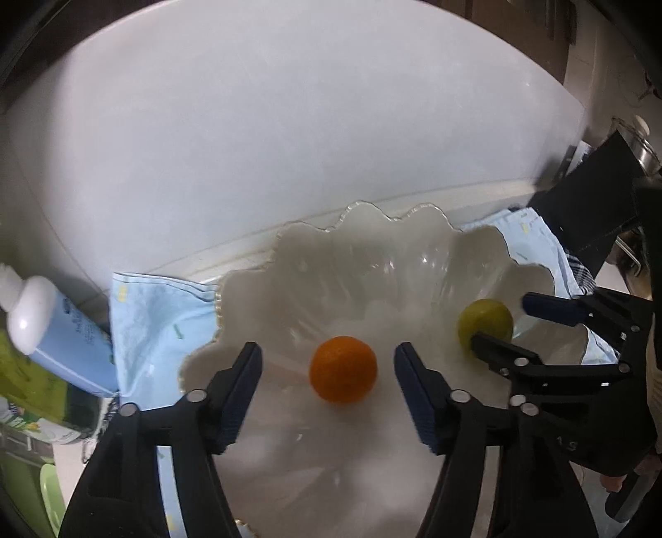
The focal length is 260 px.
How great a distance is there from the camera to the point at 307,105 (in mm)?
133

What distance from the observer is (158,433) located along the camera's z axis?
0.06 metres

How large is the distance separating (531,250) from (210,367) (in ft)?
1.20

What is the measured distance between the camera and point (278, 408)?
153 millimetres

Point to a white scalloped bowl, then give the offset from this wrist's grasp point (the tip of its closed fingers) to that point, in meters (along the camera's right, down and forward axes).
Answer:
(372, 257), offset (0.038, -0.055, 0.078)

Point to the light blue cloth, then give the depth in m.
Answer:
(153, 315), 0.169 m

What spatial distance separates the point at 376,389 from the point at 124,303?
20.6 cm

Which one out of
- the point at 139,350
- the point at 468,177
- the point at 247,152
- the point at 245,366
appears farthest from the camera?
the point at 468,177

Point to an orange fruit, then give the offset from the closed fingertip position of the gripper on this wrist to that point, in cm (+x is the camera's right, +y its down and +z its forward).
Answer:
(344, 369), offset (1.0, 2.0, 2.0)

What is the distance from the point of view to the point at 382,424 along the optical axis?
156 millimetres

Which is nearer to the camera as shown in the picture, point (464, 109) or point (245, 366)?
point (245, 366)

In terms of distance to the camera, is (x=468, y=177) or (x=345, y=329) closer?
(x=345, y=329)

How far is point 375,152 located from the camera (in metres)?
0.18

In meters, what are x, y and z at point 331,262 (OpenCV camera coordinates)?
(0.003, -0.015, 0.200)

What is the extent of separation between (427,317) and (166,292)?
0.21 m

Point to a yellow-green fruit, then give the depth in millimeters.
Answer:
[485,324], 158 millimeters

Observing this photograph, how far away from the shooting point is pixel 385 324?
0.20 m

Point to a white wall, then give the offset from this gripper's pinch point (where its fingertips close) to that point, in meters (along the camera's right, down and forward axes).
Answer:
(290,124), offset (-0.024, -0.135, 0.009)

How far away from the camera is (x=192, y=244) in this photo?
17.7 centimetres

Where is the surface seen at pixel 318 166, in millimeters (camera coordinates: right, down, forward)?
(-7, -84, 173)

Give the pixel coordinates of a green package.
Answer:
[29,385]

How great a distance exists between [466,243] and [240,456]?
233mm

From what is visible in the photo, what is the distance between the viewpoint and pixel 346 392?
0.492 feet
